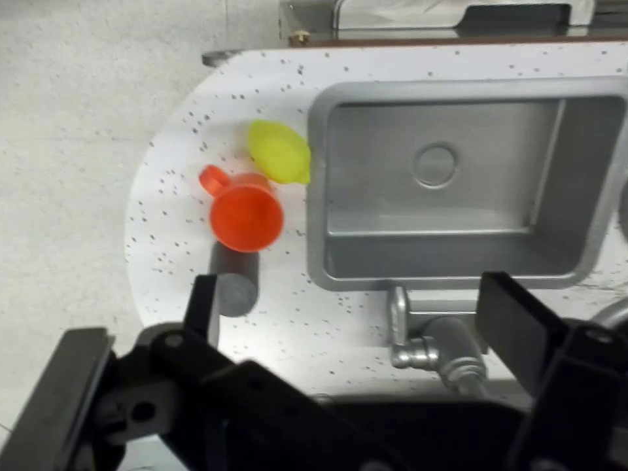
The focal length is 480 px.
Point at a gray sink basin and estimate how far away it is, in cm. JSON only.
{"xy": [468, 171], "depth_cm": 45.4}
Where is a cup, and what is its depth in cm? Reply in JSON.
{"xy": [247, 213], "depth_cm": 37.1}
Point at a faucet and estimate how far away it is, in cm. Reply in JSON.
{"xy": [442, 350], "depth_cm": 40.3}
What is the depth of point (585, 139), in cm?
39.7
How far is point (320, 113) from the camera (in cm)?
36.4
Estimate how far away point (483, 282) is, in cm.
15.9
